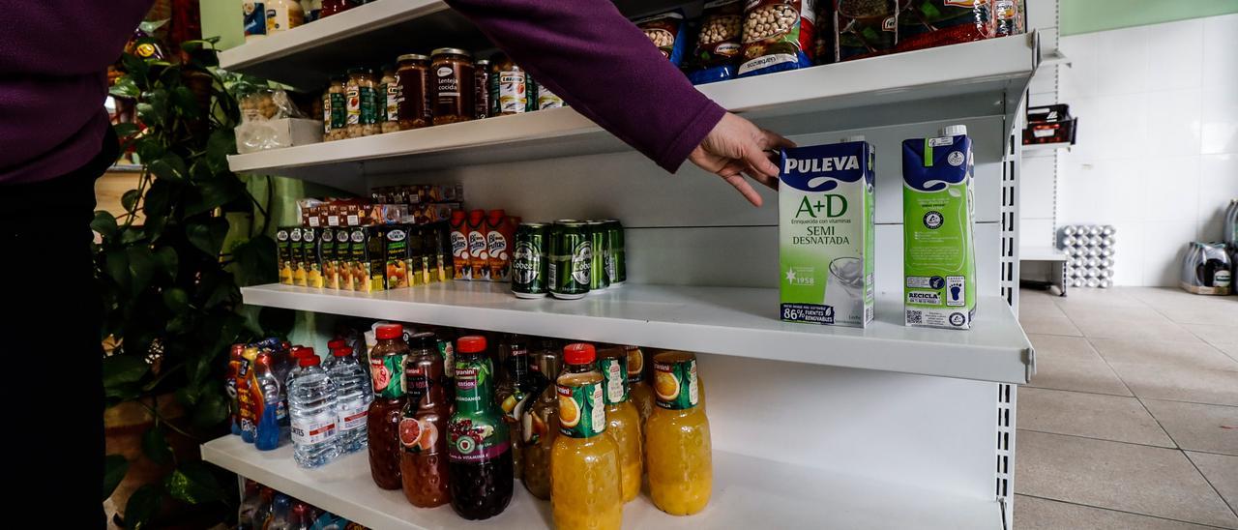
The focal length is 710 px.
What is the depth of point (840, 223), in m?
0.802
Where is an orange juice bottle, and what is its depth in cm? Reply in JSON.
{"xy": [679, 437], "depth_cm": 99.3}
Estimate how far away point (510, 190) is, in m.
1.407
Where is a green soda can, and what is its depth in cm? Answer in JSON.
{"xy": [570, 259], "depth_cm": 106.2}
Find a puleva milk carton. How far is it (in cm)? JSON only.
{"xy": [937, 232], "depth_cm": 77.2}
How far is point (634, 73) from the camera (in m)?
0.741
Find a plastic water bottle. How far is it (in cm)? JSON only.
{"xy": [313, 415], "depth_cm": 124.4}
